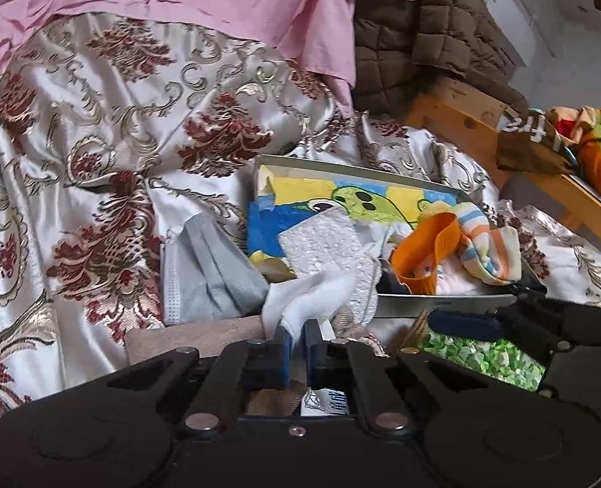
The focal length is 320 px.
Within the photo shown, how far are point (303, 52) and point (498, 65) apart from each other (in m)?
0.615

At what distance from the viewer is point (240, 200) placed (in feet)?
1.236

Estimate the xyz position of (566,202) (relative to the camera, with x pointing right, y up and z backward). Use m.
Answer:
(0.515, 0.083, -0.466)

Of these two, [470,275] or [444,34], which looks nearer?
[470,275]

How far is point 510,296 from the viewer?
292mm

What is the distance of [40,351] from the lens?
5.03 inches

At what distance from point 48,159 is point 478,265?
0.475 metres

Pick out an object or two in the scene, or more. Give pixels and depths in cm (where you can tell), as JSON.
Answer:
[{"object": "brown quilted blanket", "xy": [432, 47], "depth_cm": 59.6}, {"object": "tray", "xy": [445, 298], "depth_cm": 26.9}, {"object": "white cloth", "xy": [316, 293]}]

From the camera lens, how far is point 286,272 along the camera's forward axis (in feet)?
0.764

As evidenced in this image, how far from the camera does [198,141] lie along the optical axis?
15.45 inches

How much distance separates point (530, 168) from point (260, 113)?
52.8 cm

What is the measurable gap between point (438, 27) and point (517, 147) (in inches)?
13.33

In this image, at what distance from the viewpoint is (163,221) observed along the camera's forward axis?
1.011ft

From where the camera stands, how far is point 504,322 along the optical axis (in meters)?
0.167

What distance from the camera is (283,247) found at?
0.724 feet

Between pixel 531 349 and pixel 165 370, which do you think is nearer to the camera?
pixel 165 370

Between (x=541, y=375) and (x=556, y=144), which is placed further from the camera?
(x=556, y=144)

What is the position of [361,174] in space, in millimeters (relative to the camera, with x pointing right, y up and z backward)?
(92, 105, -474)
